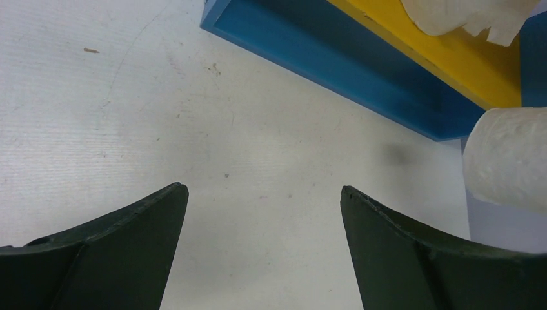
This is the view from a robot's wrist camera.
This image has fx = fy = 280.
Q1. Express the white paper towel roll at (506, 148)'s location in a fingertip-centered frame whose axes match the camera (x right, y down, z forward). Units: centimetres.
A1. (24.2, -2.7, 13.0)

